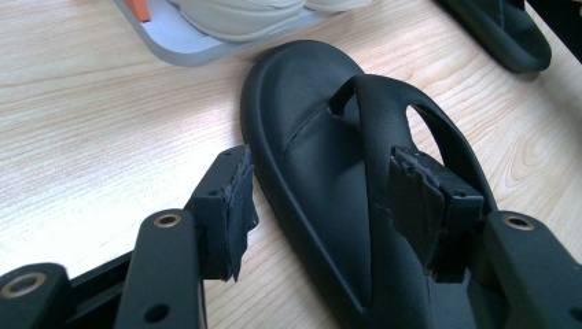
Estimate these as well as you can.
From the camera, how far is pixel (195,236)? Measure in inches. Roughly 2.6 in.
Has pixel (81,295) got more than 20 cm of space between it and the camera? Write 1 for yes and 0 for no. 0
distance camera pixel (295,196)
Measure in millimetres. 160 mm, roughly.
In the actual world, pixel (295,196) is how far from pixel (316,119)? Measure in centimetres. It comes to 5.8 cm.
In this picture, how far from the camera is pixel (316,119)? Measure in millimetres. Maybe 193 mm.
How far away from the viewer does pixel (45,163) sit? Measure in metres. Around 0.143 m.
